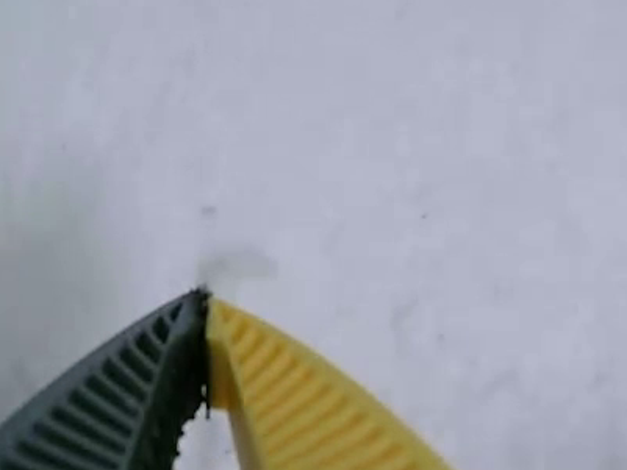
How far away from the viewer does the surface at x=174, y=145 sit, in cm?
It's roughly 19.1 cm from the lens.

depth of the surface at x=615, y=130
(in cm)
Approximately 21.1 cm.

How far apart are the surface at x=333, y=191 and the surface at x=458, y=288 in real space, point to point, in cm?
Straight line: 4.1 cm.

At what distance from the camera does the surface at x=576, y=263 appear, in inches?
About 7.8 in from the camera.

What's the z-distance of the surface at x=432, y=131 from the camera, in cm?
20.3 cm.

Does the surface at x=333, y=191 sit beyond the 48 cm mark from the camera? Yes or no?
no

